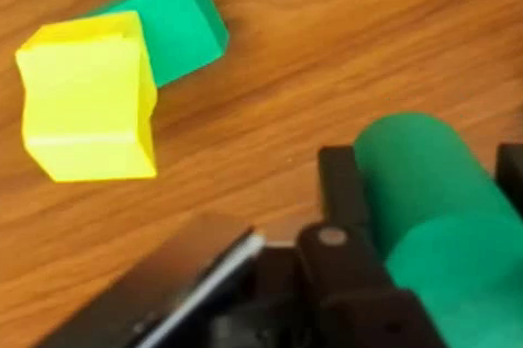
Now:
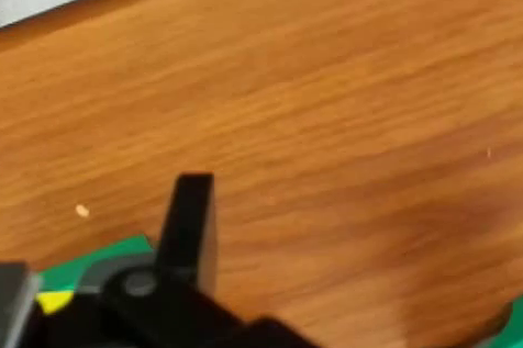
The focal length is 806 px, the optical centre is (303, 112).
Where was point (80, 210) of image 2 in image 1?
out of view
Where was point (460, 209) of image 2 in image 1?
out of view
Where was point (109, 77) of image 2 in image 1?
out of view
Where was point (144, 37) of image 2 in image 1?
out of view
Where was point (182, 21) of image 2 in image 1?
out of view
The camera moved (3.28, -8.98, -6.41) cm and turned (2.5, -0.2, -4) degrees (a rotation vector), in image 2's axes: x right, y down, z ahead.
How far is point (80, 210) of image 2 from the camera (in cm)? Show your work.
In image 1: out of view, so can't triangulate
Depth ≈ 32.9 cm
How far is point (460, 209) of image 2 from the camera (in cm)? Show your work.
In image 1: out of view, so can't triangulate
Depth ≈ 32.5 cm
